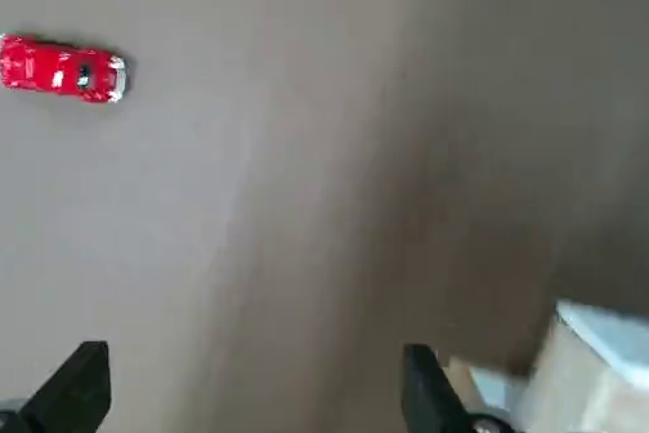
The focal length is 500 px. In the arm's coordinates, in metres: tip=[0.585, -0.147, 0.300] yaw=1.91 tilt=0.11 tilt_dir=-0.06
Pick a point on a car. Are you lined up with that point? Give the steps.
Car: pixel (61, 68)
Spot straight below the gripper: (295, 170)
Offset right in the picture ≈ -0.188 m
Offset up in the picture ≈ 0.091 m
Picture right, in the arm's axes = (cos(yaw), sin(yaw)) = (cos(1.91), sin(1.91)) = (-0.333, 0.943)
Picture up, in the arm's axes = (-sin(yaw), cos(yaw)) = (-0.943, -0.333)
Move = offset right · picture right + offset up · picture up = -0.188 · (-0.333, 0.943) + 0.091 · (-0.943, -0.333) = (-0.023, -0.208) m
Target = tip + move = (0.585, -0.147) + (-0.023, -0.208) = (0.562, -0.355) m
Distance to move = √((-0.023)² + (-0.208)²) = 0.209 m
Lined up (within 0.02 m)? 0.209 ≥ 0.02, so no
